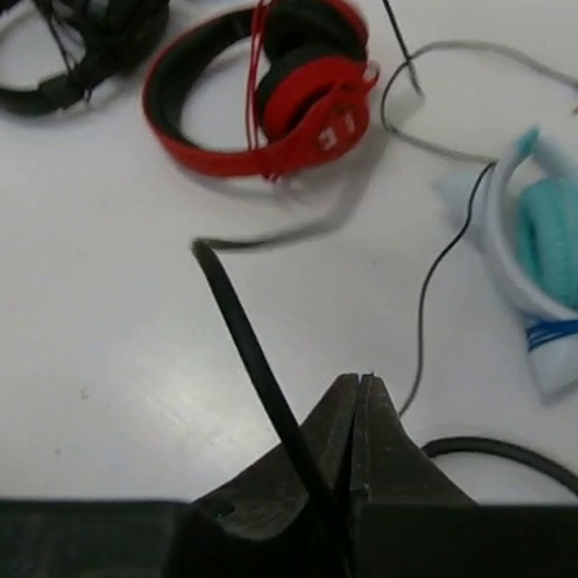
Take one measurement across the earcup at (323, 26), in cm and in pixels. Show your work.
True size ≈ 7.8 cm
Opposite edges: (264, 28), (364, 26)
Size in pixels = √((364 − 264)² + (28 − 26)²) = 100 px
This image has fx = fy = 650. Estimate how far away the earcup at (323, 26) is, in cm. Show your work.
Depth = focal length × true size / size in pixels = 650 × 7.8 / 100 = 50.7 cm
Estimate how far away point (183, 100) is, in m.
0.55
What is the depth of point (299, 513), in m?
0.07
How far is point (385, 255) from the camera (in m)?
0.48
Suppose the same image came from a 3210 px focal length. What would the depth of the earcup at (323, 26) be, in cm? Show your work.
Depth = focal length × true size / size in pixels = 3210 × 7.8 / 100 = 250.4 cm
